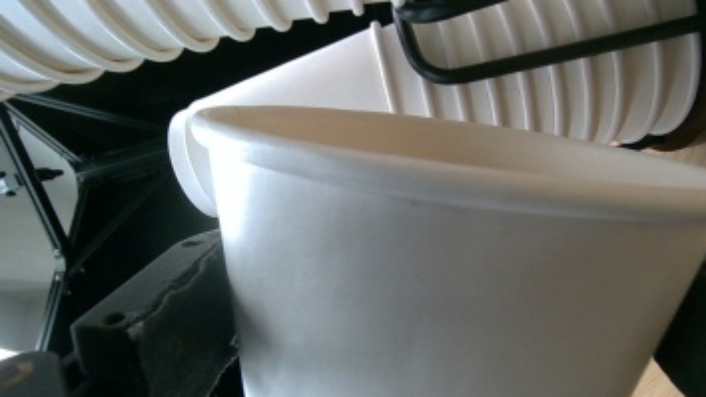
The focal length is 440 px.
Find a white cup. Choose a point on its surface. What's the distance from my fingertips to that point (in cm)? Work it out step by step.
Where the fingertips would meet: at (433, 248), depth ≈ 11.2 cm
White cup: at (463, 258), depth ≈ 4.6 cm
Ahead = object depth - fingertip depth = 4.6 - 11.2 = -6.6 cm
Right of the fingertips ≈ -0.2 cm
Down from the fingertips ≈ -0.3 cm
Total distance = √(ahead² + right² + down²) = √((-6.6)² + (-0.2)² + (-0.3)²) = 6.6 cm
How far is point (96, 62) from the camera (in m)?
0.136
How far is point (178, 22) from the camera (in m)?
0.128
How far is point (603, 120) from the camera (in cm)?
18.7
